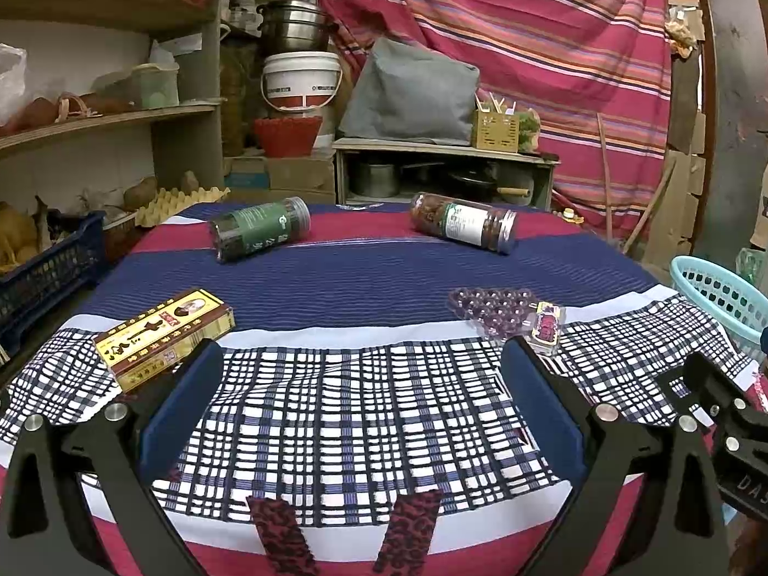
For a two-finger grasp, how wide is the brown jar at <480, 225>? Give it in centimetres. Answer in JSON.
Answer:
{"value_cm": 5.5}
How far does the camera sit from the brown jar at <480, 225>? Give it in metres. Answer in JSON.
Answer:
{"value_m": 0.415}
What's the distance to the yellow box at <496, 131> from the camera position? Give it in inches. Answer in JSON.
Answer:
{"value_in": 40.6}
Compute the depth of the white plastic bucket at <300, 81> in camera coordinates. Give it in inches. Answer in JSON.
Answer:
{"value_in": 43.8}
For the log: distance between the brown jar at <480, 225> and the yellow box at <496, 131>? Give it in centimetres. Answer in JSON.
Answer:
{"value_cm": 77.5}
